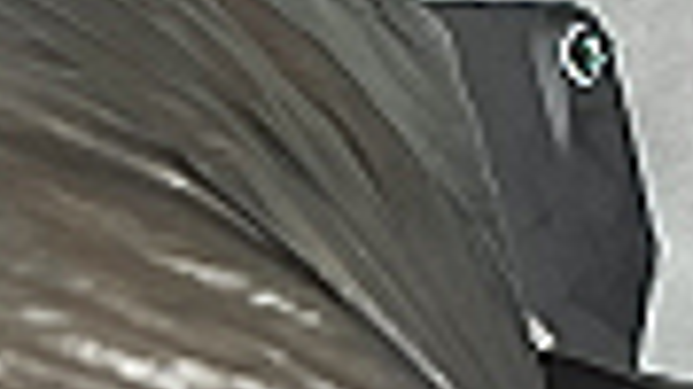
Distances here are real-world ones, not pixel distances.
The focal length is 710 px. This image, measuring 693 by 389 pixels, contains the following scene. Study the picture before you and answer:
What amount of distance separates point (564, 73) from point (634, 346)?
25.6 centimetres

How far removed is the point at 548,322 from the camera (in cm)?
59.6

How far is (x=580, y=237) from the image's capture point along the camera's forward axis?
635 millimetres

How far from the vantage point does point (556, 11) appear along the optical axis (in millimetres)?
674

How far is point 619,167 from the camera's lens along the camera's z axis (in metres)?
0.677

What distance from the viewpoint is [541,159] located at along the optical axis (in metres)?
0.628

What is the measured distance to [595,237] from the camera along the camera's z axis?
645 mm

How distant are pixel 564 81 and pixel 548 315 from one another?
214 mm

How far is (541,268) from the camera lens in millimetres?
605

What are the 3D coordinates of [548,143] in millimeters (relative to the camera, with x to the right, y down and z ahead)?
(177, -43, 636)

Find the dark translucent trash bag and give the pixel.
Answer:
(151, 213)

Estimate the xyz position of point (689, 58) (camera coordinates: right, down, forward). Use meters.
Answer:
(0.572, -0.224, 1.233)

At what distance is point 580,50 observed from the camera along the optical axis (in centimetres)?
66.1

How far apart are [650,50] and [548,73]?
2.054ft
